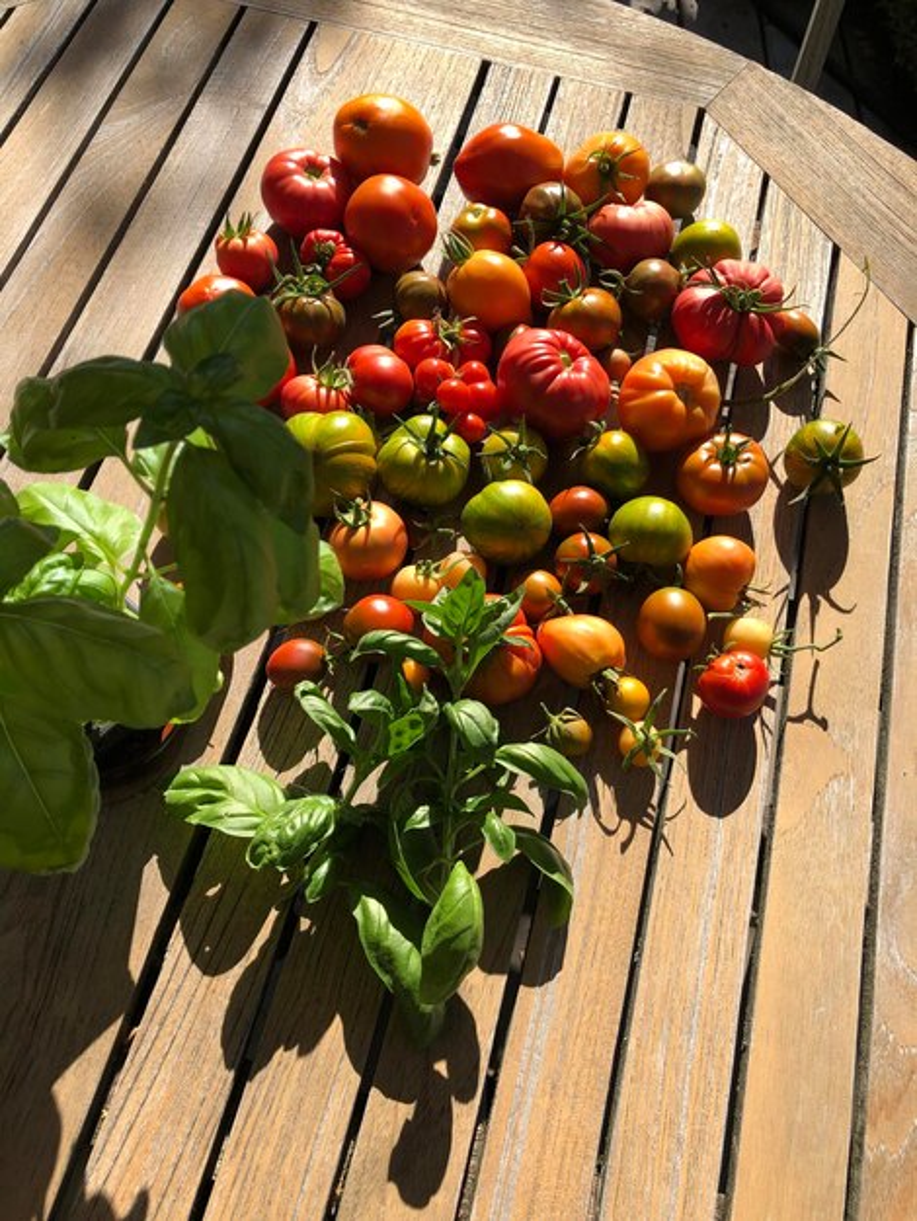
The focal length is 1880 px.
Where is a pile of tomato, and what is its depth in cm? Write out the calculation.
Position in the image: (529, 398)
Endpoints: (336, 118), (757, 708)
Apparent span = √((757 - 336)² + (708 - 118)²) = 725 px
Physical span ≈ 45.6 cm
Distance from the camera = focal length · physical span / apparent span = 1880 · 45.6 / 725 = 118.2 cm
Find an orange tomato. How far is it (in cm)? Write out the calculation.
Position in the image: (668, 398)
Endpoints: (631, 433), (707, 363)
Apparent span = √((707 - 631)² + (433 - 363)²) = 103 px
Physical span ≈ 6.5 cm
Distance from the camera = focal length · physical span / apparent span = 1880 · 6.5 / 103 = 118.6 cm
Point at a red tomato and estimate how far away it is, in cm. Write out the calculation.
Position in the image: (553, 383)
Endpoints: (506, 346), (599, 418)
Apparent span = √((599 - 506)² + (418 - 346)²) = 118 px
Physical span ≈ 7.3 cm
Distance from the camera = focal length · physical span / apparent span = 1880 · 7.3 / 118 = 116.3 cm
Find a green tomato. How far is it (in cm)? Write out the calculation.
Position in the image: (336, 455)
Endpoints: (320, 412), (350, 498)
Apparent span = √((350 - 320)² + (498 - 412)²) = 91 px
Physical span ≈ 5.4 cm
Distance from the camera = focal length · physical span / apparent span = 1880 · 5.4 / 91 = 111.6 cm
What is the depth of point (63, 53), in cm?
134.4
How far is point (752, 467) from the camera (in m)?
1.151
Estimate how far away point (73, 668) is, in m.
0.804
